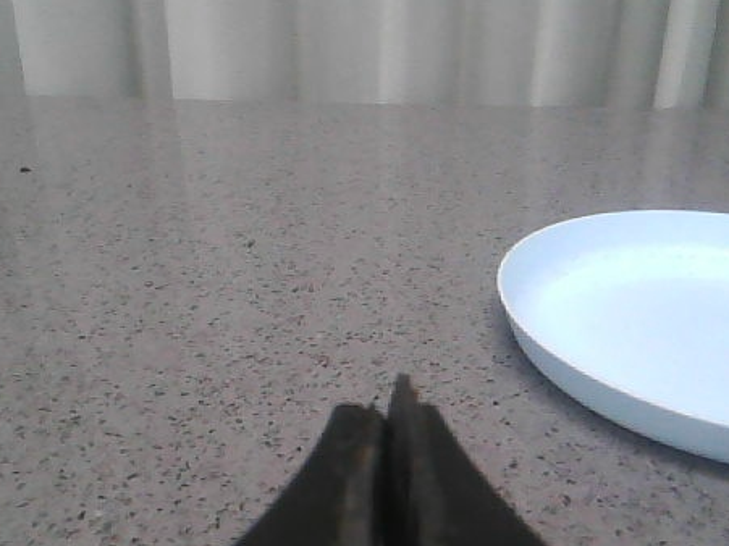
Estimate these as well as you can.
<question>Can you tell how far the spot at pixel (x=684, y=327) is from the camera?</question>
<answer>12.5 in</answer>
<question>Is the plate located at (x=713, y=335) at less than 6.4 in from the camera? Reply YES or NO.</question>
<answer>NO</answer>
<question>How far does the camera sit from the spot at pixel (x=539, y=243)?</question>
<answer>13.8 in</answer>
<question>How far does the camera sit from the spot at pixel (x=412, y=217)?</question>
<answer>17.0 in</answer>
